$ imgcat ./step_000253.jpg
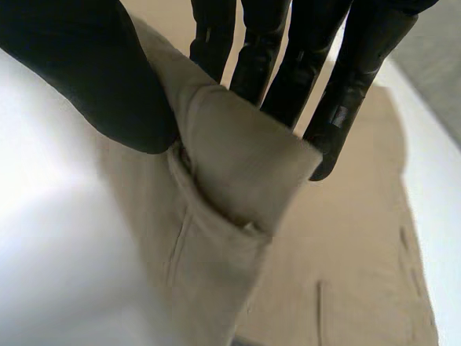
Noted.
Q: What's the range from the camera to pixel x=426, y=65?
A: 25.8 inches
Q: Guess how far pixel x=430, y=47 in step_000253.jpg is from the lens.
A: 25.4 inches
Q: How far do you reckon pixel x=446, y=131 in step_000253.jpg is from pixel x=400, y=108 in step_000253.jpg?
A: 5.1 inches
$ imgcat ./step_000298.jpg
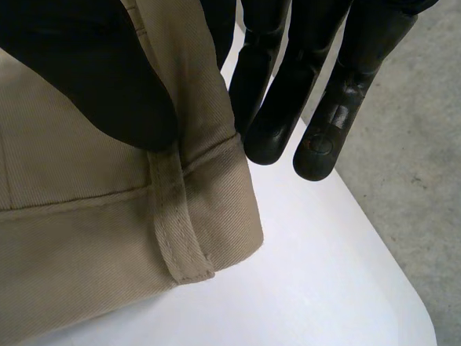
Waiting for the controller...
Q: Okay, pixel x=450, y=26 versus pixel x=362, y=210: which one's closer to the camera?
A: pixel x=450, y=26
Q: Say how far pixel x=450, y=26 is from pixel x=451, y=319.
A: 19.9 inches
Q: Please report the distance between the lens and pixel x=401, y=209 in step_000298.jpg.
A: 22.5 inches
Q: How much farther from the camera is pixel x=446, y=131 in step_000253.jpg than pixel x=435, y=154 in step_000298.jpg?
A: 4.6 inches
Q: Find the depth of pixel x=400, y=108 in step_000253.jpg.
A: 23.7 inches
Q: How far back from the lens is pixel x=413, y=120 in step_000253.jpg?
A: 23.6 inches
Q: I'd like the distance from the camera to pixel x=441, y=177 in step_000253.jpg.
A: 21.0 inches
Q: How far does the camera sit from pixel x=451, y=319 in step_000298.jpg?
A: 22.8 inches
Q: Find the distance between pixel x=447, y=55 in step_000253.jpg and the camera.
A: 24.6 inches
